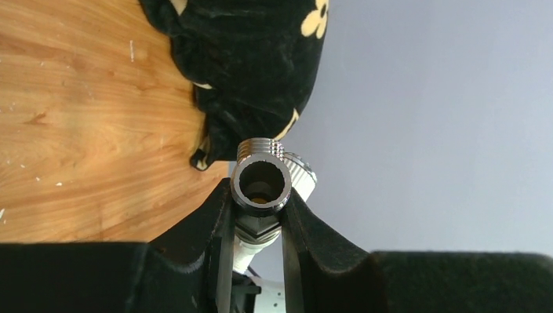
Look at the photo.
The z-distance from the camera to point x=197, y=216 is 101 mm.
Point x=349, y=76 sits 793 mm from the camera.
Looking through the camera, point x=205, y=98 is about 584 mm away.
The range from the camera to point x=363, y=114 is 793 mm.
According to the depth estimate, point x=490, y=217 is 754 mm from the camera.
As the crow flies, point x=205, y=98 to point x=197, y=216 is 507 mm.
